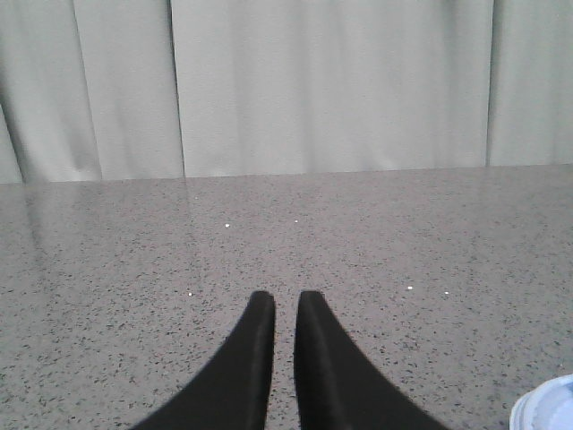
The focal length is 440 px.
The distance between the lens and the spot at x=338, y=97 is 625 millimetres.
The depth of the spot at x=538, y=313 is 294 millimetres.
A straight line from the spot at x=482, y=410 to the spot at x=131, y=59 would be 547 millimetres long.
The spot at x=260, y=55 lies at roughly 581 millimetres from the camera.
